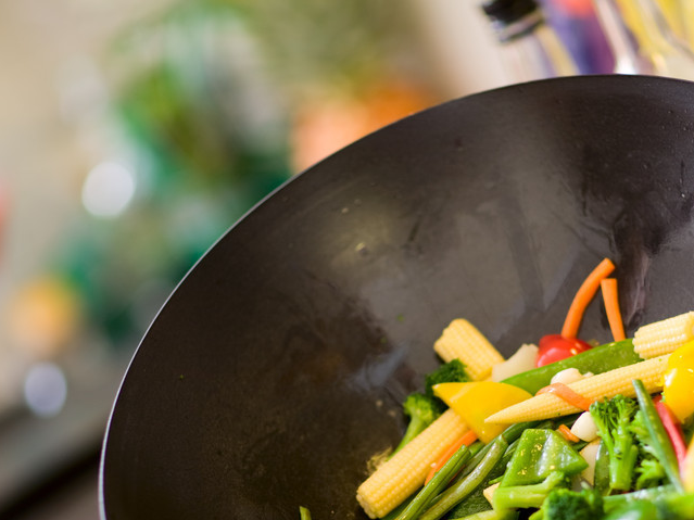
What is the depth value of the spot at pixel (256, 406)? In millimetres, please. The spot at pixel (256, 406) is at a depth of 631 millimetres.
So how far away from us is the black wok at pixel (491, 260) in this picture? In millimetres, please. The depth of the black wok at pixel (491, 260) is 668 millimetres.
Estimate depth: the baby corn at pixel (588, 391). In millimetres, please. The baby corn at pixel (588, 391) lies at roughly 591 millimetres from the camera.
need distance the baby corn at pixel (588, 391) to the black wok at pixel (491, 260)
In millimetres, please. From the baby corn at pixel (588, 391) to the black wok at pixel (491, 260) it is 106 millimetres.
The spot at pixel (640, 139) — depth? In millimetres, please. From the lens, the spot at pixel (640, 139) is about 610 millimetres away.
